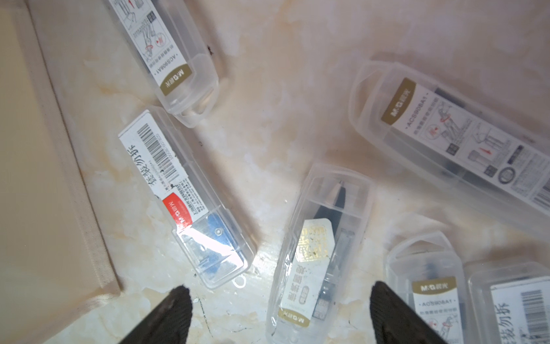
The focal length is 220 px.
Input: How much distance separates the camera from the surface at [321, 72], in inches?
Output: 5.6 in.
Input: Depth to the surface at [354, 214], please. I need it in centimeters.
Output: 14.8 cm.
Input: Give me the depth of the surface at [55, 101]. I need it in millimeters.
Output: 183 mm.
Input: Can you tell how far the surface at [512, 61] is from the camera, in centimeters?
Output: 12.3 cm.
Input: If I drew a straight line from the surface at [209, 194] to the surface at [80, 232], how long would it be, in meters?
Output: 0.128 m.
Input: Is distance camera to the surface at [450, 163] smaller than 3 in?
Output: No.
